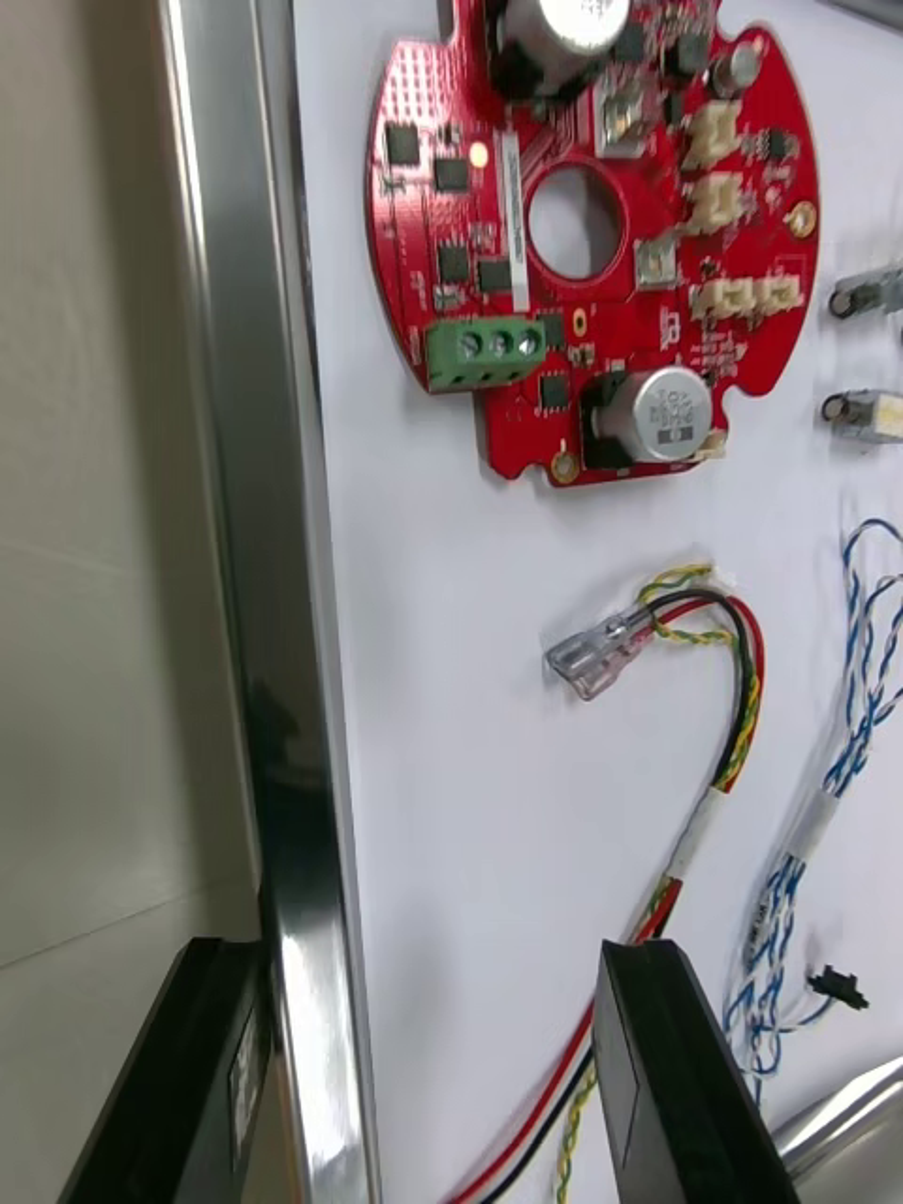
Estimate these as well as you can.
**Question:** Would the grey cylinder-shaped component at (x=666, y=416) go between two walls 2 inches apart? Reply YES or NO.
**Answer:** YES

